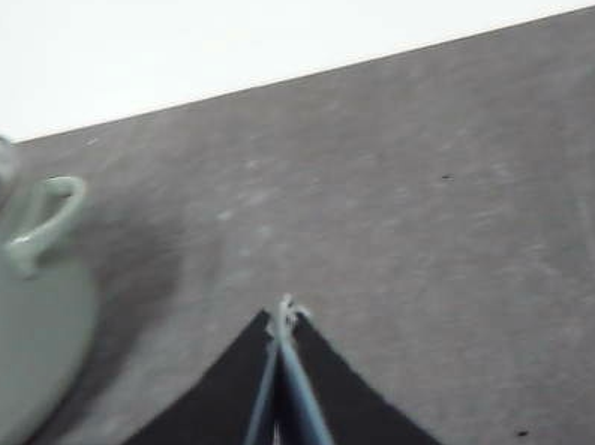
**Question:** What's the depth to the spot at pixel (300, 352)?
**Answer:** 4.2 inches

**Question:** Estimate the true distance between the spot at pixel (300, 352) and the spot at pixel (427, 402).
**Answer:** 11.0 inches

**Question:** Range to the spot at pixel (270, 376)?
**Answer:** 4.1 inches

**Question:** Estimate, in the real 3D scene, the distance from the spot at pixel (270, 376) to the spot at pixel (354, 426).
**Answer:** 0.8 inches

**Question:** So how far away from us is the spot at pixel (358, 167) in this picture?
**Answer:** 22.9 inches

**Question:** I want to know how far the spot at pixel (354, 426) is from the camera.
**Answer:** 3.4 inches

**Question:** I want to know how far the spot at pixel (304, 369) is from the camera.
**Answer:** 4.0 inches

